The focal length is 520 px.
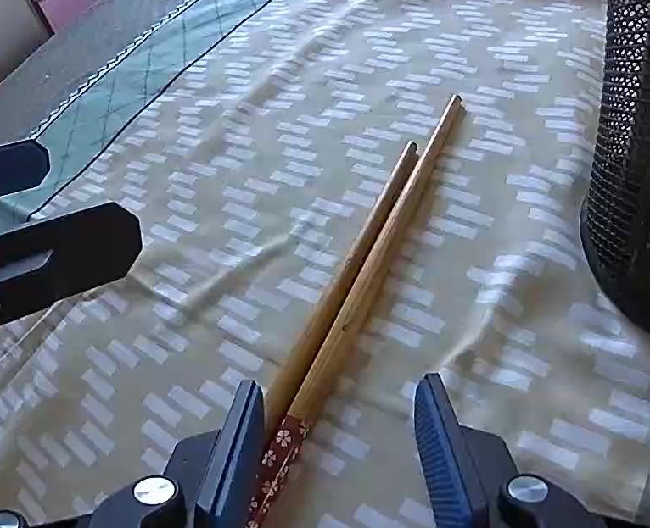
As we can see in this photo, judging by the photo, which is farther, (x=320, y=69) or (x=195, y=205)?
(x=320, y=69)

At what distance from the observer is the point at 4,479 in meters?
0.14

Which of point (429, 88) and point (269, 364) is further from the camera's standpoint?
point (429, 88)

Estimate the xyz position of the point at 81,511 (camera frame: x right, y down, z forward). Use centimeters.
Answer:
(-7.3, 7.3, 13.0)

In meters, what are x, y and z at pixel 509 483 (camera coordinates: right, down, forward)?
(0.031, 0.037, 0.078)

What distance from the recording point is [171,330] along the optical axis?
0.539 feet

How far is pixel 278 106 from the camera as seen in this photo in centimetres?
23.0

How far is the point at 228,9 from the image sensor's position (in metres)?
0.33

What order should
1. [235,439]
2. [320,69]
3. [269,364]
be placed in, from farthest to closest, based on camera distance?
1. [320,69]
2. [269,364]
3. [235,439]

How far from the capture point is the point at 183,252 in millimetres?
186

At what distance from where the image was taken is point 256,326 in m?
0.16

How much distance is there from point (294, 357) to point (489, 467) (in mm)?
67

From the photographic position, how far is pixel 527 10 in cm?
23.5

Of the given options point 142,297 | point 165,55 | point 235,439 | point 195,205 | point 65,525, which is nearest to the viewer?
point 65,525

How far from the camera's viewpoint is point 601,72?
18.8 cm

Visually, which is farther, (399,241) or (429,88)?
(429,88)

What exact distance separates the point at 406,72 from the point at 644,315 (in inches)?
5.93

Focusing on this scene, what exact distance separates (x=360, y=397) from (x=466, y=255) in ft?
0.18

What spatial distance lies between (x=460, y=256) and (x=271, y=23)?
8.41 inches

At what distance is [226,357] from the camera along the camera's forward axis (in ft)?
0.50

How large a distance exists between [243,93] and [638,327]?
201mm

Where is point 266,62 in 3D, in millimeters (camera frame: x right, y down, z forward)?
(-31, -107, 261)

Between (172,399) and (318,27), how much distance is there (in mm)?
216
